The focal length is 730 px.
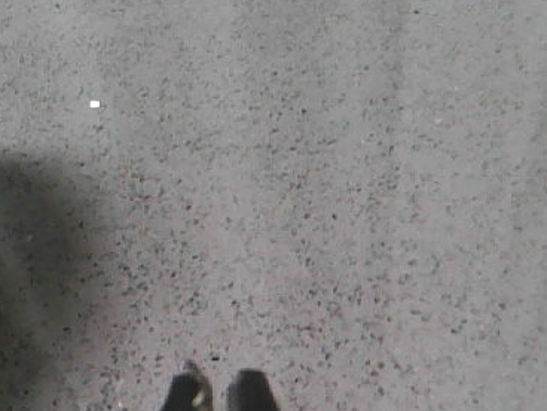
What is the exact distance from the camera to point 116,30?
440 mm

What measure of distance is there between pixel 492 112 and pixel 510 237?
3.30 inches

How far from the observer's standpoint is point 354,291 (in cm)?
27.7

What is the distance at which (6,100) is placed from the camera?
0.390m

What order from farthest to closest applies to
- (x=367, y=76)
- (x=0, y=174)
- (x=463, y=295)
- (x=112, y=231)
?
(x=367, y=76) > (x=0, y=174) > (x=112, y=231) > (x=463, y=295)

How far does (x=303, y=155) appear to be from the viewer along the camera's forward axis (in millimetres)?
340

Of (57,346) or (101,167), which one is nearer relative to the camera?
(57,346)

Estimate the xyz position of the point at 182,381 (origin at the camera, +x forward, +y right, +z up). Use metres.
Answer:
(0.104, -0.013, -0.026)

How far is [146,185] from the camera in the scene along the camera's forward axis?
0.330 meters

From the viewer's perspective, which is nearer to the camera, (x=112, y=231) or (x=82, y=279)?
(x=82, y=279)

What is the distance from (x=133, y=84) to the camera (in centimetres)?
39.5

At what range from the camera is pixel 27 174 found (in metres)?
0.340

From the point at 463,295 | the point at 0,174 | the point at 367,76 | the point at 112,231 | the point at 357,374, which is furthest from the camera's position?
the point at 367,76

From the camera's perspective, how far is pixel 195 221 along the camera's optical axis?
1.018 ft

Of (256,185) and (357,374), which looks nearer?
(357,374)

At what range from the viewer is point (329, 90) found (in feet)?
1.239

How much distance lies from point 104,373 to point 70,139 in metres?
0.147

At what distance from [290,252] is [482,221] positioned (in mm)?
78

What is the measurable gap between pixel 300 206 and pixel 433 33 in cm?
15.5

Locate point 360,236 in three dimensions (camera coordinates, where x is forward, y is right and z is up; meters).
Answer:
(0.298, 0.035, -0.012)

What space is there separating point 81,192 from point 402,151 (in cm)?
14.8

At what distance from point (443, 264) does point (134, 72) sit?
209mm

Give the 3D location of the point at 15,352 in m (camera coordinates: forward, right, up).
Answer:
(0.262, -0.096, -0.054)
